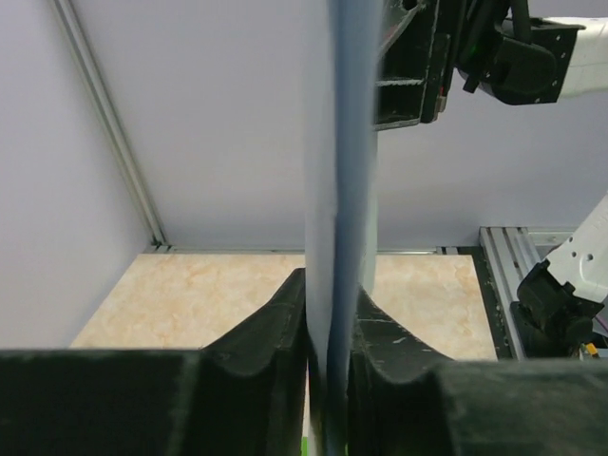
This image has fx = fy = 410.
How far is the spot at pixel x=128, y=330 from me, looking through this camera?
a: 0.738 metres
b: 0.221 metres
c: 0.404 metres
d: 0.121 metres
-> a
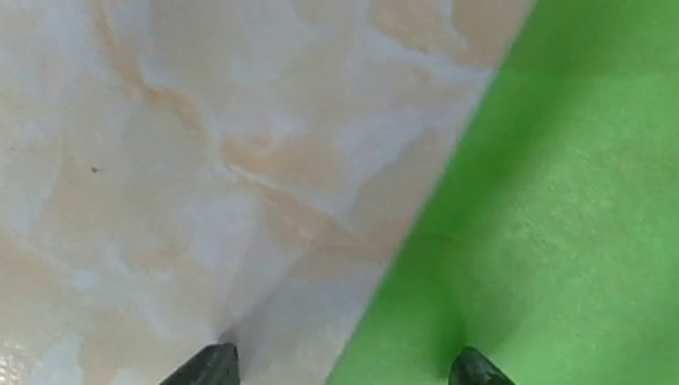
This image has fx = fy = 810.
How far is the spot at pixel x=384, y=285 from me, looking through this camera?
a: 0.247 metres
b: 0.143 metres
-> b
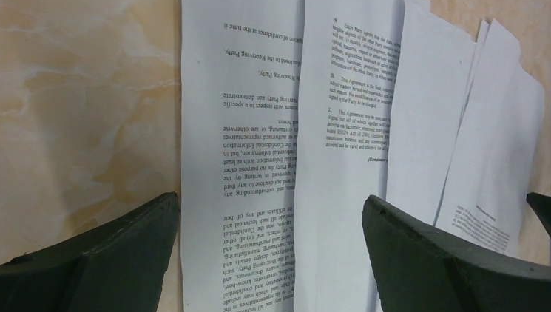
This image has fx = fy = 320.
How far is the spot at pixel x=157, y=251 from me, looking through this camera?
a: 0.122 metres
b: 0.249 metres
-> a
